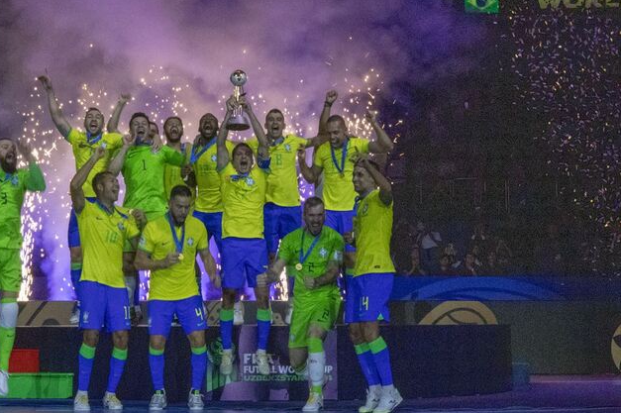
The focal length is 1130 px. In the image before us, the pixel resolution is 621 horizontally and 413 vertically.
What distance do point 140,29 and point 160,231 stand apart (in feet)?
43.4

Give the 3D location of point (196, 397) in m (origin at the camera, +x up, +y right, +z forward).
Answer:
(-1.85, -1.10, 10.94)

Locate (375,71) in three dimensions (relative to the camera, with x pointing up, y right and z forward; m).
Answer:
(3.02, 1.46, 25.48)

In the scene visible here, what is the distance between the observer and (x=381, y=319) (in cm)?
1051

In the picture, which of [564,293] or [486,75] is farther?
[486,75]

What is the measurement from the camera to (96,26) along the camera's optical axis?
23.0m

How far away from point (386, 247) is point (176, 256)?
76.6 inches

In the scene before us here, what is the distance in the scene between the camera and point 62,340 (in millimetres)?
11847

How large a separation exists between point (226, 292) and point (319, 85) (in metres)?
12.9

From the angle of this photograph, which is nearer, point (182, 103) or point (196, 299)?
point (196, 299)

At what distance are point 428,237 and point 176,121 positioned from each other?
9.38 metres

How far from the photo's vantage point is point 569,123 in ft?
84.1

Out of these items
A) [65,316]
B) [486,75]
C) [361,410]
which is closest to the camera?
[361,410]

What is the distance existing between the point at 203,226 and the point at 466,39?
1646 cm

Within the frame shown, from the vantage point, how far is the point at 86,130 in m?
11.8

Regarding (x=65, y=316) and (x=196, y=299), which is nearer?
(x=196, y=299)

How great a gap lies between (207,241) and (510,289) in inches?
343

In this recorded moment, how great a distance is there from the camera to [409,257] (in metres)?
20.6

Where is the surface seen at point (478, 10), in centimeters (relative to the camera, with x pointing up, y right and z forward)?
(459, 393, 2669)

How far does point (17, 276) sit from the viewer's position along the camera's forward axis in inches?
442

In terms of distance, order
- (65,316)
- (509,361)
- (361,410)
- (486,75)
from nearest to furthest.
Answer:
(361,410) → (509,361) → (65,316) → (486,75)

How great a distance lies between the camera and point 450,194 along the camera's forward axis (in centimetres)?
2331

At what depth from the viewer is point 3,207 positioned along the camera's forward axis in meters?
11.0
